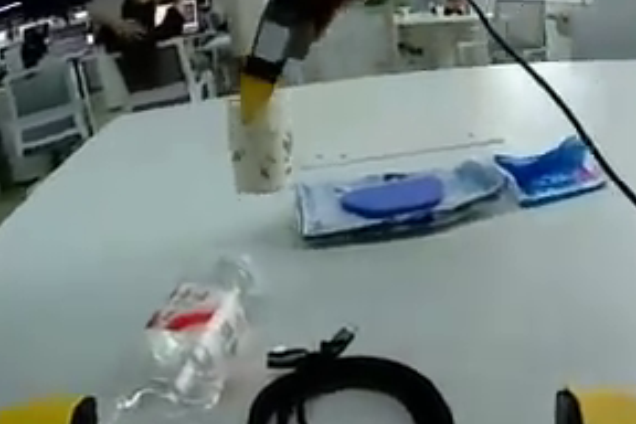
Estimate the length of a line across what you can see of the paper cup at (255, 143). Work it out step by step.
Real size ≈ 5.5 cm
Edges: (228, 143), (290, 143)
Size in pixels = 290 − 228 = 62 px
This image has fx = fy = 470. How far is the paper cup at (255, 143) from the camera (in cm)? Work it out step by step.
Depth = focal length × real size / size in pixels = 470 × 5.5 / 62 = 41.7 cm
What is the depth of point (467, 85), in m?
0.987
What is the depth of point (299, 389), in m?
0.254
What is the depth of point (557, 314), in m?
0.292
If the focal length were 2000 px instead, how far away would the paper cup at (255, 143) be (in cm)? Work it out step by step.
Depth = focal length × real size / size in pixels = 2000 × 5.5 / 62 = 177.4 cm
